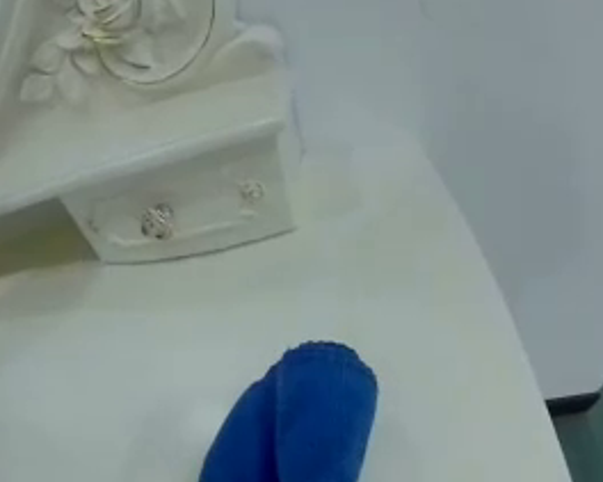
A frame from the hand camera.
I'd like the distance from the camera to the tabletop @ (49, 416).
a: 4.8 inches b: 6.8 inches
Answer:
b: 6.8 inches
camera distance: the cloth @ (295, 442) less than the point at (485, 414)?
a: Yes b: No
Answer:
a: Yes
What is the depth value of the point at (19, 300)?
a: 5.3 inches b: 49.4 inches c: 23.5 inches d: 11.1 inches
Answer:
d: 11.1 inches
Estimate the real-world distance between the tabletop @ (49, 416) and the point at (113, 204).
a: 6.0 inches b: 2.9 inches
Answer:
a: 6.0 inches
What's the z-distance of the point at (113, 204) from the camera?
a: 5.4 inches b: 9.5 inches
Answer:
b: 9.5 inches
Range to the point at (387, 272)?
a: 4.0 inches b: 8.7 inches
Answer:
b: 8.7 inches
